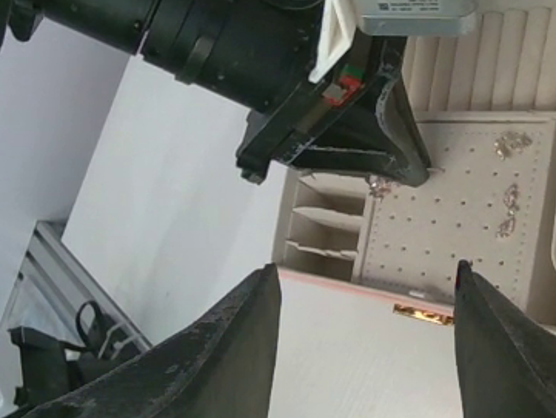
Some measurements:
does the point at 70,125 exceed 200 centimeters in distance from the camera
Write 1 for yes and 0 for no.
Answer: 0
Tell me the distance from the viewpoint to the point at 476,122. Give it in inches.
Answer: Estimated at 13.4 inches.
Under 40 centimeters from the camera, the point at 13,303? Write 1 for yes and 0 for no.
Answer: 0
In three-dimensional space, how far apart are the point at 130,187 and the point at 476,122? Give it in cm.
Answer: Just about 47.0 centimeters.
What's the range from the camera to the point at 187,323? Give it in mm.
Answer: The depth is 619 millimeters.
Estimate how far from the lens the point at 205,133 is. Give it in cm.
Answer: It's 65.0 centimeters away.
